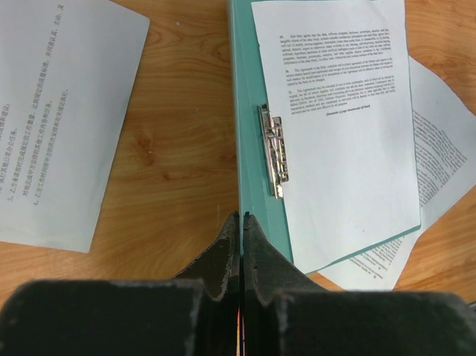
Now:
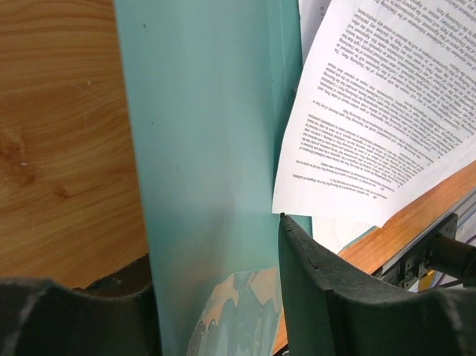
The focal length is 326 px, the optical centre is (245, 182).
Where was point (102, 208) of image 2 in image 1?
[187, 193]
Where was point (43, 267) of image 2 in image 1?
[144, 223]
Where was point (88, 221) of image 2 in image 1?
[177, 199]
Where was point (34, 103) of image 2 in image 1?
[164, 117]
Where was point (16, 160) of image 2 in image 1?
[146, 149]
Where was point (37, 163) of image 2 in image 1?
[157, 153]
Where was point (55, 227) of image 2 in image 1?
[157, 197]
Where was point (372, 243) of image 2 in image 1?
hidden
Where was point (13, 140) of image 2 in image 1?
[148, 136]
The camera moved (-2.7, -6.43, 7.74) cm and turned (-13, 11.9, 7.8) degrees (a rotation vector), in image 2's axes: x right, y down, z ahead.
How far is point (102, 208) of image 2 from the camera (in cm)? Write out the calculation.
Same point in image 1: (187, 193)
Lens distortion: small
Without the rotation = (187, 193) rotated by (13, -11.9, -7.8) degrees = (109, 130)
Disparity in y = 130 - 208 = -78 px
Pixels from centre = 130 - 182 = -52 px
Depth = (focal length * move down - pixels from centre * move ahead) / disparity = (326 * (-6.43) - (-52) * 7.74) / (-78) = (-2096.18 - (-402.48)) / (-78) = -1693.7 / (-78) = 21.7 cm
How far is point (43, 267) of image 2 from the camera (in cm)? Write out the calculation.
Same point in image 1: (144, 223)
Lens distortion: small
Without the rotation = (144, 223) rotated by (13, -11.9, -7.8) degrees = (67, 168)
Disparity in y = 168 - 267 = -99 px
Pixels from centre = 168 - 182 = -14 px
Depth = (focal length * move down - pixels from centre * move ahead) / disparity = (326 * (-6.43) - (-14) * 7.74) / (-99) = (-2096.18 - (-108.36)) / (-99) = -1987.82 / (-99) = 20.1 cm
